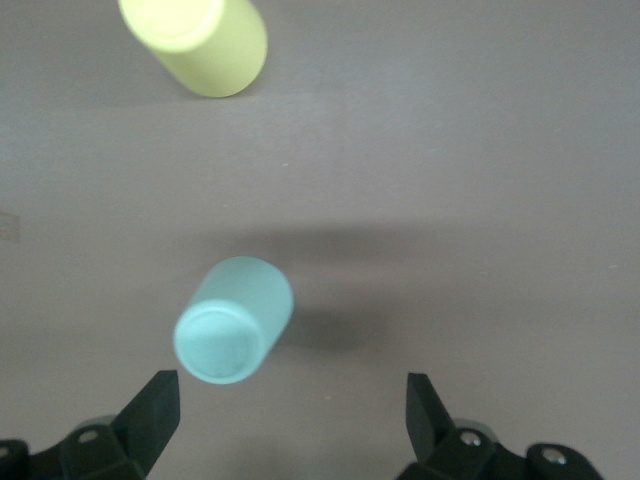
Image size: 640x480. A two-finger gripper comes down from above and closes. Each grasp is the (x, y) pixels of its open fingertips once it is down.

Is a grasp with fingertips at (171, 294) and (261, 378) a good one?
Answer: Yes

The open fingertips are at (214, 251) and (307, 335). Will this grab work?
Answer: No

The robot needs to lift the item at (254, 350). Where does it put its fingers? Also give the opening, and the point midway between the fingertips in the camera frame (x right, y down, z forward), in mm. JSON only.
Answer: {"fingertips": [[181, 286], [285, 349]], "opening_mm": 81, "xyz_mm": [-59, 52, 259]}

